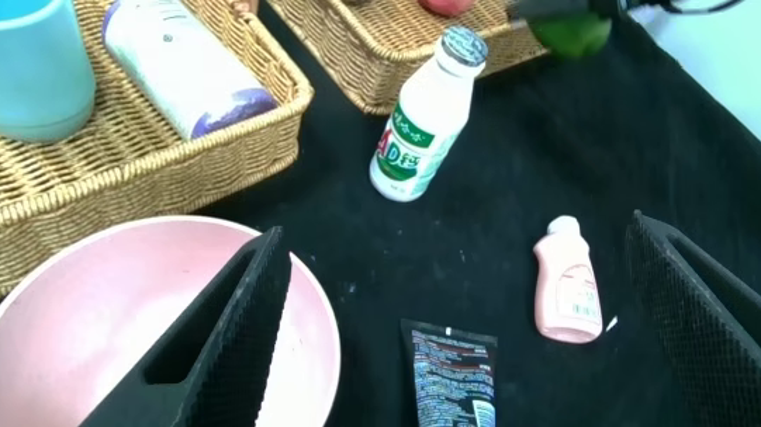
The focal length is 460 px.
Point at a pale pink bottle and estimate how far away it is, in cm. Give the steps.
Pixel: (567, 306)
Edges: (538, 280), (594, 279)
Apparent size = sqrt((594 - 538)^2 + (280 - 279)^2) = 56 px
Real size ≈ 4.7 cm
Distance from the camera = focal length * real size / apparent size = 460 * 4.7 / 56 = 38.6 cm
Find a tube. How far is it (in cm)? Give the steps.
Pixel: (452, 353)
Edges: (417, 409), (494, 409)
Apparent size = 494 - 417 = 77 px
Real size ≈ 5.1 cm
Distance from the camera = focal length * real size / apparent size = 460 * 5.1 / 77 = 30.5 cm
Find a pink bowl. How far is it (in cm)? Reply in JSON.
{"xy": [86, 313], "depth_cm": 23.0}
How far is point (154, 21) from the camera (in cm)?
29.3
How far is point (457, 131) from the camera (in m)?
0.320
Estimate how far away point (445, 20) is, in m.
0.519
